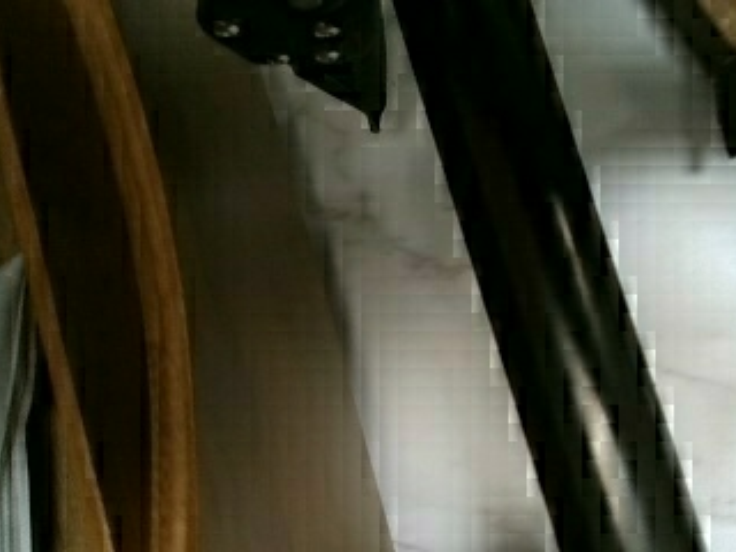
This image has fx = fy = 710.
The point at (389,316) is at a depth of 19.5 centimeters.
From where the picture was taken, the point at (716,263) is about 17.7 centimeters away.
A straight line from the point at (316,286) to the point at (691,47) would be 11.8 centimeters long.
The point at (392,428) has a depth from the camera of 19.4 centimeters.
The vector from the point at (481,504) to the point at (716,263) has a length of 8.8 centimeters.
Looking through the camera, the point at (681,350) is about 17.8 centimeters away.
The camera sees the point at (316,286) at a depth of 19.6 centimeters.
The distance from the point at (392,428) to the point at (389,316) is 3.1 centimeters.
